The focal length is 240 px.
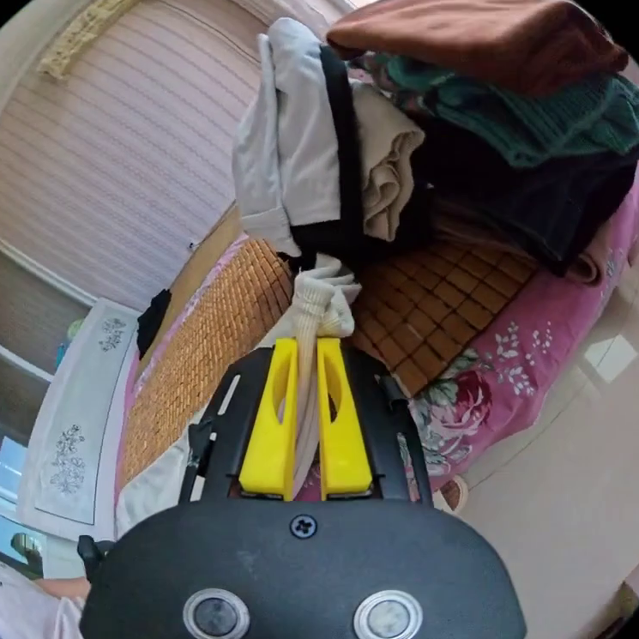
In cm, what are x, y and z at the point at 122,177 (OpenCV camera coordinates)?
(-126.5, -96.7, 108.8)

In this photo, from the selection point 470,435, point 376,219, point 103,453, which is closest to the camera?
point 470,435

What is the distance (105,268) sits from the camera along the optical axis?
136.3 cm

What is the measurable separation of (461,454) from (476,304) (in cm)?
17.7

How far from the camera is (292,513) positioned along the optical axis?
0.044 metres

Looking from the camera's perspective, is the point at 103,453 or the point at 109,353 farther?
the point at 109,353

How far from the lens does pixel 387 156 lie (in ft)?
0.837

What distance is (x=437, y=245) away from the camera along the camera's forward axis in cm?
32.8

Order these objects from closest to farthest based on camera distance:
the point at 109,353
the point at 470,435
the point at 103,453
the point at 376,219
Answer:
the point at 470,435 → the point at 376,219 → the point at 103,453 → the point at 109,353

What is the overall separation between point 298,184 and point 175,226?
1.616 meters

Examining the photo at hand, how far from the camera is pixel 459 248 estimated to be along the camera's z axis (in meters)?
0.302

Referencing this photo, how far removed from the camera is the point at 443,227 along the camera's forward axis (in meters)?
0.305

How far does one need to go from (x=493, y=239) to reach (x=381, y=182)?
0.159 meters

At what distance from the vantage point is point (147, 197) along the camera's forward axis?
4.124ft

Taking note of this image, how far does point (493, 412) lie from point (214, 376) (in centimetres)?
60.1

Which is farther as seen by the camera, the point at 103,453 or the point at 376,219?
the point at 103,453

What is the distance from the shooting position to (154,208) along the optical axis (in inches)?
52.38

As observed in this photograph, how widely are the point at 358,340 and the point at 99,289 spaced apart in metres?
2.124

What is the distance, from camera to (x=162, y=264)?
1.583 m

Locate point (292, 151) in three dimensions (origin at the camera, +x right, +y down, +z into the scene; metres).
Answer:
(-0.034, -0.238, 0.294)

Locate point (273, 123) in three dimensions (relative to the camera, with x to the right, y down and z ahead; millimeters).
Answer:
(-61, -286, 282)

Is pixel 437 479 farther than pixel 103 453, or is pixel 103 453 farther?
pixel 103 453

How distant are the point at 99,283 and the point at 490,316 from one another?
2.259m
